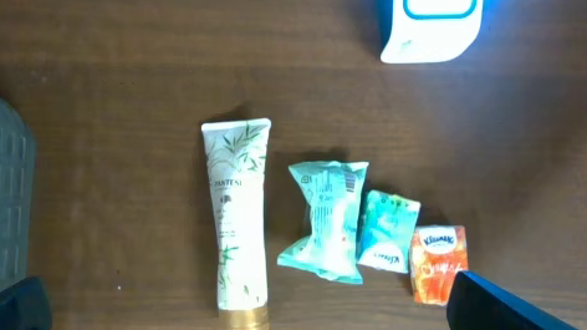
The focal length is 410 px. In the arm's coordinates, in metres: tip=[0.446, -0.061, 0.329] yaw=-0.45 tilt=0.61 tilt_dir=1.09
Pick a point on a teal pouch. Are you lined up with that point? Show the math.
Teal pouch: pixel (321, 254)
Going straight down, the gripper lands at: (243, 235)
Offset right in the image ≈ 0.074 m
Offset up in the image ≈ -0.018 m
Image right, in the arm's axes = (cos(yaw), sin(yaw)) = (cos(-0.45), sin(-0.45)) = (0.900, -0.435)
Image up, in the arm's axes = (-sin(yaw), cos(yaw)) = (0.435, 0.900)
Move = offset right × image right + offset up × image up = 0.074 × (0.900, -0.435) + (-0.018) × (0.435, 0.900) = (0.059, -0.048) m
Target = tip + move = (0.446, -0.061) + (0.059, -0.048) = (0.505, -0.109) m
Length of the move = √(0.059² + (-0.048)²) = 0.076 m
Lined up (within 0.02 m)? 0.076 ≥ 0.02, so no
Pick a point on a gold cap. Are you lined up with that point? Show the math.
Gold cap: pixel (244, 323)
Going straight down, the gripper lands at: (243, 235)
Offset right in the image ≈ 0.002 m
Offset up in the image ≈ -0.081 m
Image right, in the arm's axes = (cos(yaw), sin(yaw)) = (cos(-0.45), sin(-0.45)) = (0.900, -0.435)
Image up, in the arm's axes = (-sin(yaw), cos(yaw)) = (0.435, 0.900)
Move = offset right × image right + offset up × image up = 0.002 × (0.900, -0.435) + (-0.081) × (0.435, 0.900) = (-0.033, -0.074) m
Target = tip + move = (0.446, -0.061) + (-0.033, -0.074) = (0.413, -0.135) m
Length of the move = √((-0.033)² + (-0.074)²) = 0.081 m
Lined up (within 0.02 m)? 0.081 ≥ 0.02, so no
